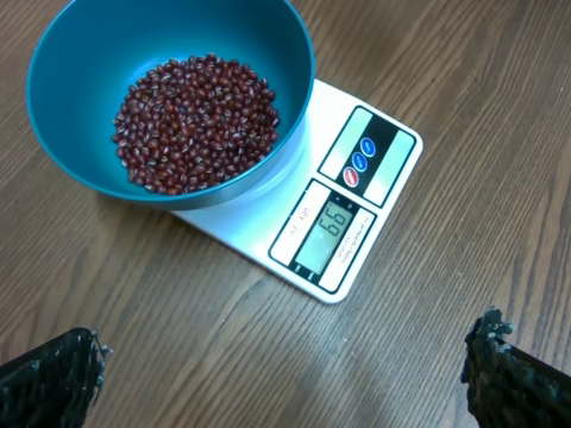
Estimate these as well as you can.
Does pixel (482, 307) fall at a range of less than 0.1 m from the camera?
no
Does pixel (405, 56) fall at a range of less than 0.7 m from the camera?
yes
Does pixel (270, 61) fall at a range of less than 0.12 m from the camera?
no
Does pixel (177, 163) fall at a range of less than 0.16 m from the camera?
no
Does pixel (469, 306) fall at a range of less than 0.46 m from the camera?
yes
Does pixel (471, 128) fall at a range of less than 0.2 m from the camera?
no
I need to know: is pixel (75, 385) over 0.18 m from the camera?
no
